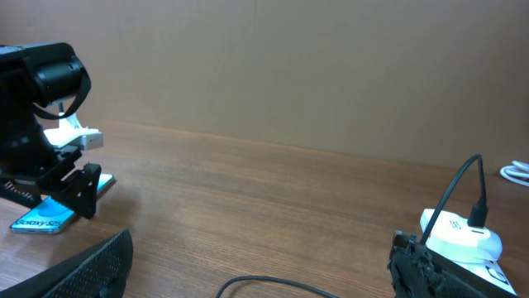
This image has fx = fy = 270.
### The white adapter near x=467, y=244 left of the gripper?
No.

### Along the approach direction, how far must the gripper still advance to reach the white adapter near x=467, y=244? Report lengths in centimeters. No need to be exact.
15

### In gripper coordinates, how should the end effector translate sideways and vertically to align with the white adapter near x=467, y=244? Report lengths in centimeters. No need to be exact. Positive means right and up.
[22, -14]

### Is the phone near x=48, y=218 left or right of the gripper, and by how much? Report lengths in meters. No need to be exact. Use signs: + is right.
-0.30

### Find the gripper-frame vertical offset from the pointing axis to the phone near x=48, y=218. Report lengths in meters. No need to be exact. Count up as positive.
-0.17

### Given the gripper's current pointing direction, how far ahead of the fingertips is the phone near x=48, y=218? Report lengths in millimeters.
220

